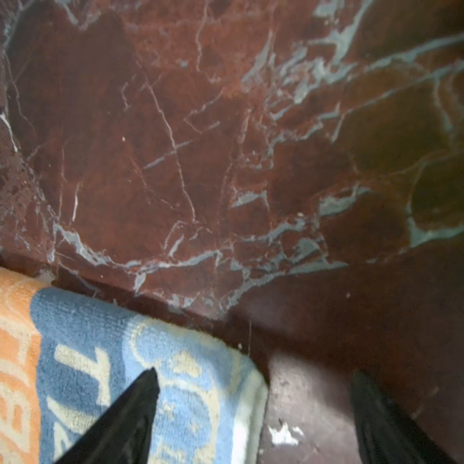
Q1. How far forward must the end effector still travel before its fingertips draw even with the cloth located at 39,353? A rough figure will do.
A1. 0.04 metres from the fingertips.

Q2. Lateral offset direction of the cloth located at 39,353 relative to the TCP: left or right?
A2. Left.

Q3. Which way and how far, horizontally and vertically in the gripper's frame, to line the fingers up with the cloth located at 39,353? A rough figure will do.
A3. Move 0.12 metres left and 0.04 metres down.

